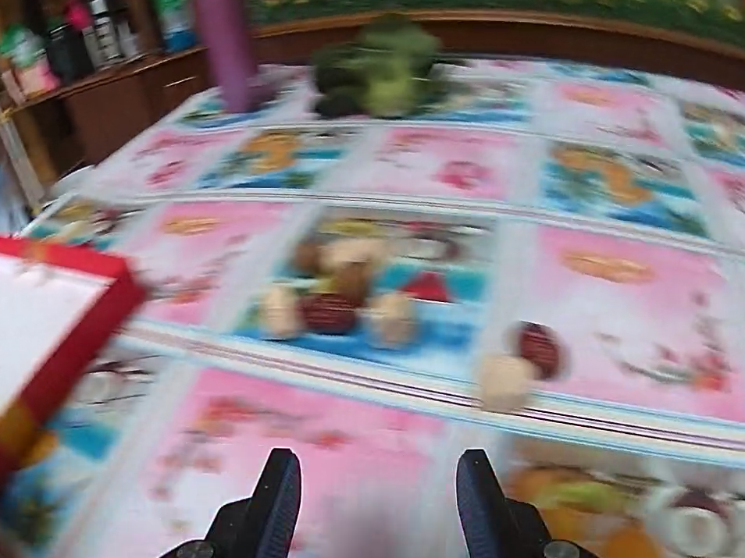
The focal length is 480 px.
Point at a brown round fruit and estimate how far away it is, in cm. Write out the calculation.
Location: (537, 342)
Opposite edges: (519, 326), (561, 371)
Apparent span = sqrt((561 - 519)^2 + (371 - 326)^2) = 62 px
Actual span: about 2.7 cm
Depth = focal length * actual span / apparent span = 480 * 2.7 / 62 = 20.9 cm
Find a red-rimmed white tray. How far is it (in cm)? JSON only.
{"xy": [33, 310], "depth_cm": 27.8}
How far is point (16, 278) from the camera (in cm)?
31.0
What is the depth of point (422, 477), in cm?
17.7
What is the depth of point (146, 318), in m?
0.266
